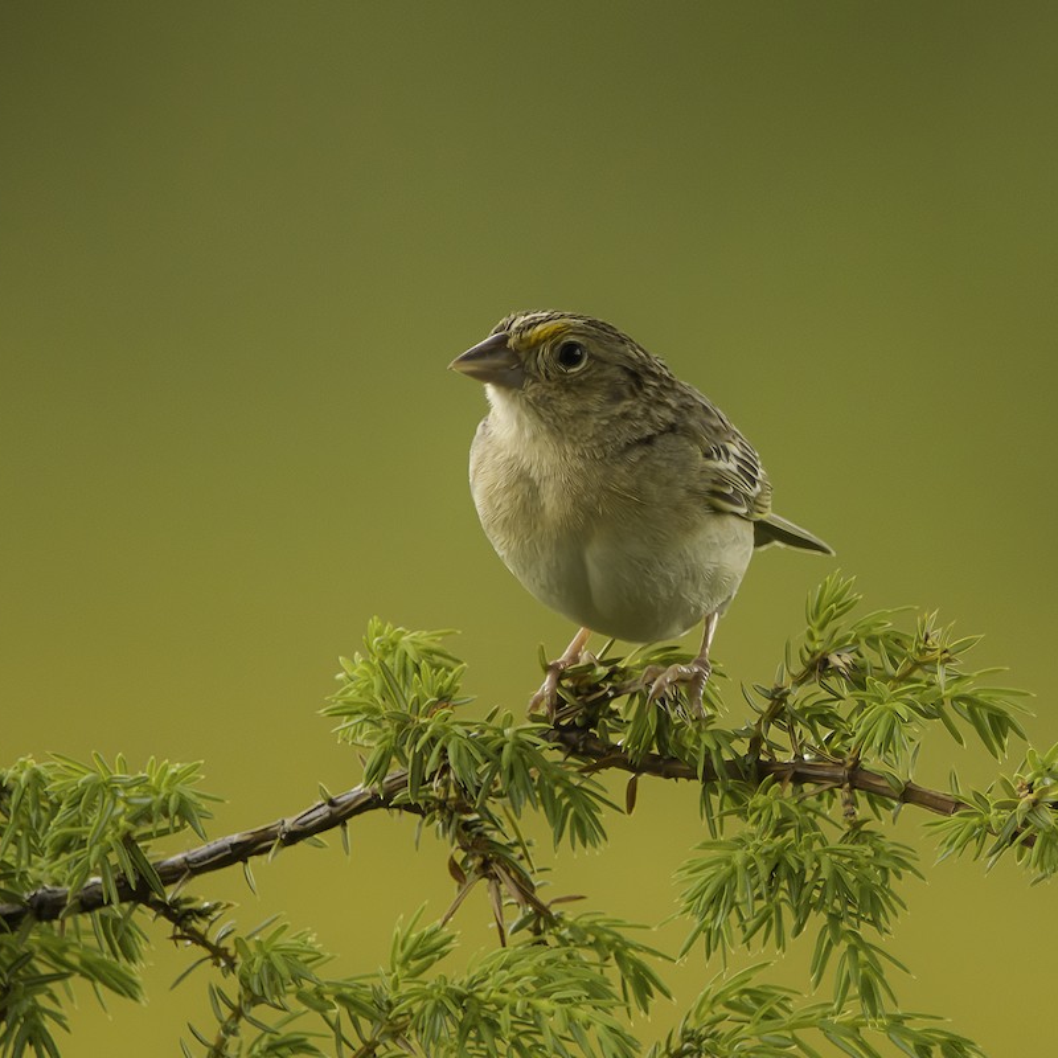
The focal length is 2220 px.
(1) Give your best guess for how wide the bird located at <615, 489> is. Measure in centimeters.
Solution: 4.6 cm
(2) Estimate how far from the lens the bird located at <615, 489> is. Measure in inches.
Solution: 15.0 in
